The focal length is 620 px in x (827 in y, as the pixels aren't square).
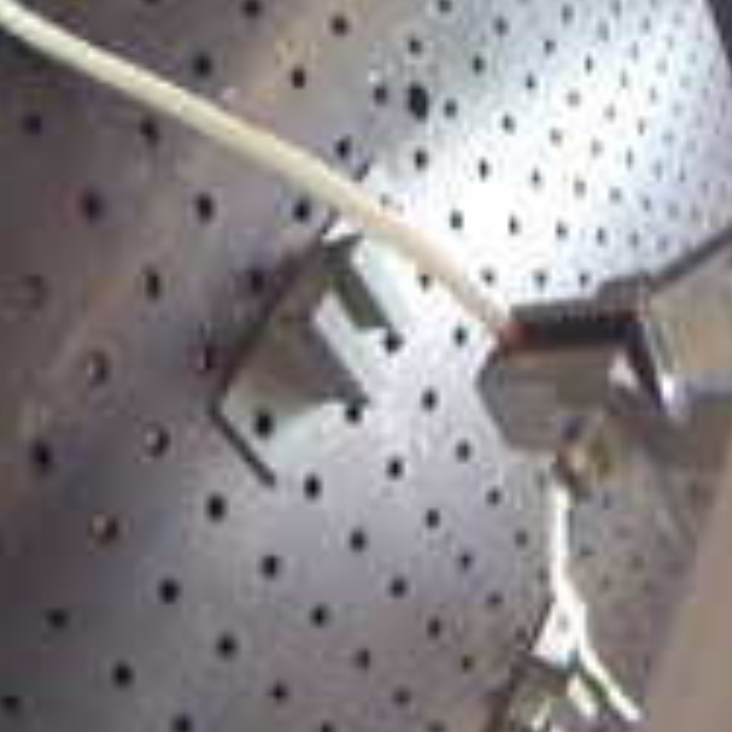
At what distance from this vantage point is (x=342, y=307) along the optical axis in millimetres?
204

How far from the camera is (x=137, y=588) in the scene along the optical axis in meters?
0.17

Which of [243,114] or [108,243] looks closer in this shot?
[108,243]

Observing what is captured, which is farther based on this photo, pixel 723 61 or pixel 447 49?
pixel 723 61

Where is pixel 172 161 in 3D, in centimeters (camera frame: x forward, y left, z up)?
(17.4, 5.8, 4.6)

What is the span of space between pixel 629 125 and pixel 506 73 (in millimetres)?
107

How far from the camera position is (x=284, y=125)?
0.641ft

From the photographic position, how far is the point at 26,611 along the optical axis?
5.94 inches

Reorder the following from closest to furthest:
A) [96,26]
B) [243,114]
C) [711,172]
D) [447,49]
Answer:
[96,26]
[243,114]
[447,49]
[711,172]

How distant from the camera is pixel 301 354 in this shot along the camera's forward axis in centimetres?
19.2

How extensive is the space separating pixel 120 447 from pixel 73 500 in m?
0.02

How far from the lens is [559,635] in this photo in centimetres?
28.1

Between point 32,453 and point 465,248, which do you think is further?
point 465,248

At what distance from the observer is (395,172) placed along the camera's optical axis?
0.22m

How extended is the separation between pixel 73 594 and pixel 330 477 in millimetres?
90

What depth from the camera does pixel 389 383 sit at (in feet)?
0.73

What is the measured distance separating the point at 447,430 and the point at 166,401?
112 millimetres

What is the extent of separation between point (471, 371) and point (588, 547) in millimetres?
115

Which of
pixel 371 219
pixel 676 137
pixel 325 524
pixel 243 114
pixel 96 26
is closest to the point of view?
pixel 371 219

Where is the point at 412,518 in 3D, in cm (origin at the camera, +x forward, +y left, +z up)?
(23.1, -1.8, -4.3)

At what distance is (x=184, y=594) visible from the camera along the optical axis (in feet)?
0.59

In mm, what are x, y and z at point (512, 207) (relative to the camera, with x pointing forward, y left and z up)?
(259, -63, 52)

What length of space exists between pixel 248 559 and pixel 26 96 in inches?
4.94
